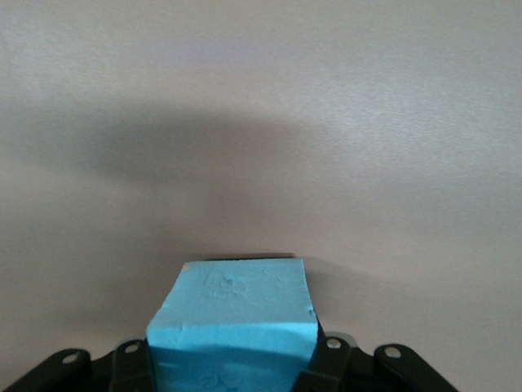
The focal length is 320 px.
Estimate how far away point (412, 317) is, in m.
0.176
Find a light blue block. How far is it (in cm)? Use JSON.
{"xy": [234, 327], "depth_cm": 10.7}
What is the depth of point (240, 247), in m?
0.171
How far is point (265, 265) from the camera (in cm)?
15.4
